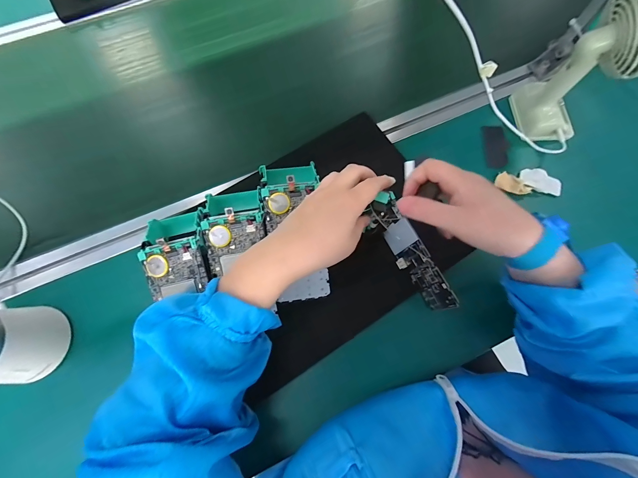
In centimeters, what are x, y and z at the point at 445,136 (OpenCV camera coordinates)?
(20.7, -16.9, 47.8)

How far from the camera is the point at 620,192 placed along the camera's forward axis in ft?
2.218

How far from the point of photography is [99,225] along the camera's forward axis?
1.425 meters

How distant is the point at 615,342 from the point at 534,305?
0.065 m

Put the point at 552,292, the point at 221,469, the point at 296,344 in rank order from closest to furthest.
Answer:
the point at 221,469
the point at 552,292
the point at 296,344

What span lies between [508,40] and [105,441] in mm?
1186

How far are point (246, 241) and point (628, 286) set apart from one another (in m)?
0.366

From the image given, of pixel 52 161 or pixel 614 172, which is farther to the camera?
pixel 52 161

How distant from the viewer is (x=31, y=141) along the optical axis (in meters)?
1.168

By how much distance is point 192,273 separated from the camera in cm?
32.0

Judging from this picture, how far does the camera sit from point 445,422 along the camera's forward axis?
25.2cm

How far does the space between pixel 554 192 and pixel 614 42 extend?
0.562ft

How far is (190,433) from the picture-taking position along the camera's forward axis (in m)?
0.244

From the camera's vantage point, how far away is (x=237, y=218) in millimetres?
331

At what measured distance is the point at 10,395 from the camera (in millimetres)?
699

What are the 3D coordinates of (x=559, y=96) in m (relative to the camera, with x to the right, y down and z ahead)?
(0.324, -0.193, 0.392)

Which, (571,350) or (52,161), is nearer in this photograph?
(571,350)

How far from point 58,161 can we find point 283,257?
4.983 ft

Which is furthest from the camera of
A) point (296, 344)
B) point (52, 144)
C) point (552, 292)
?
point (52, 144)

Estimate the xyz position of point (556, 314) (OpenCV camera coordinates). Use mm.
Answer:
(216, 68, 265)

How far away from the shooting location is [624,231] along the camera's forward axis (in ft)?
2.388

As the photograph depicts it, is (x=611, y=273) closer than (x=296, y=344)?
Yes

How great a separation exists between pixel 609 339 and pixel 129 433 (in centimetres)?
41.7
